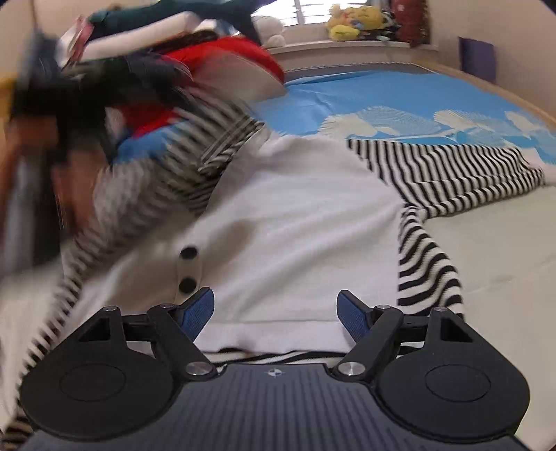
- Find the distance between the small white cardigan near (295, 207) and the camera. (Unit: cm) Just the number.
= 29.5
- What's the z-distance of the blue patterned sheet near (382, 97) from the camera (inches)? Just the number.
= 25.7
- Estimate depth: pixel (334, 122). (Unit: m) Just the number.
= 0.550
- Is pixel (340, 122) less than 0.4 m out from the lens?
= no
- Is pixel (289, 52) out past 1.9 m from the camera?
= no
